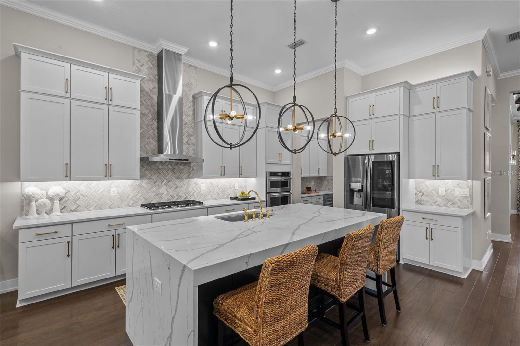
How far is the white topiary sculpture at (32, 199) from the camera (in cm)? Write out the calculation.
Edge pixels: (31, 186), (31, 217)
Physical size ≈ 37.9 cm
Apparent size = 217 − 186 = 31 px
Focal length ≈ 250 px
Depth = focal length × physical size ÷ apparent size = 250 × 37.9 ÷ 31 = 305.6 cm
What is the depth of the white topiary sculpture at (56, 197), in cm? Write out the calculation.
Edge pixels: (56, 185), (56, 215)
Physical size ≈ 38.3 cm
Apparent size = 215 − 185 = 30 px
Depth = focal length × physical size ÷ apparent size = 250 × 38.3 ÷ 30 = 319.2 cm
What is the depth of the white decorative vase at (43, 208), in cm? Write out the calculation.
Edge pixels: (43, 198), (43, 217)
Physical size ≈ 23.6 cm
Apparent size = 217 − 198 = 19 px
Depth = focal length × physical size ÷ apparent size = 250 × 23.6 ÷ 19 = 310.5 cm
